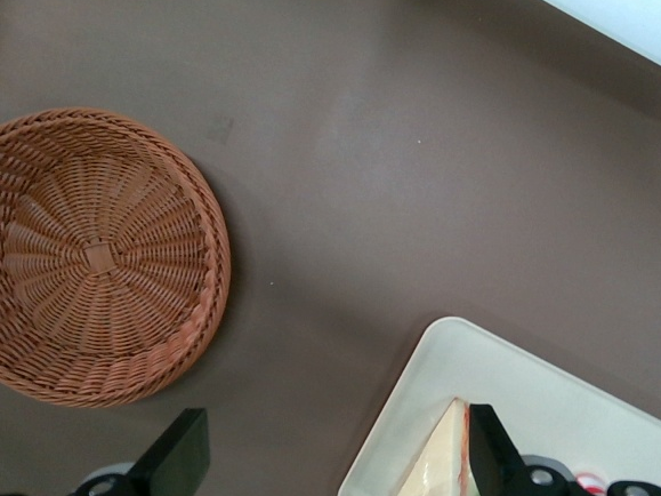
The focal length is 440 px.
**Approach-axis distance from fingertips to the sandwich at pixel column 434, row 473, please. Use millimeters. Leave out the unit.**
297

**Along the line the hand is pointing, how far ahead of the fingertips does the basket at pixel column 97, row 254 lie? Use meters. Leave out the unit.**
0.314

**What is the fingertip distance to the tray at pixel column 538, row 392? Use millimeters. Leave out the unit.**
401

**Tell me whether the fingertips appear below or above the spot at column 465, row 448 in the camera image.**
above

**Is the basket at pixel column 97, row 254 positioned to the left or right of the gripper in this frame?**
left

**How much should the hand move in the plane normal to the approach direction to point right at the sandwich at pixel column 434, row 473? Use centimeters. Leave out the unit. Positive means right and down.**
(8.8, 25.3)

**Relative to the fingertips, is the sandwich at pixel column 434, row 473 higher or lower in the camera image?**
lower

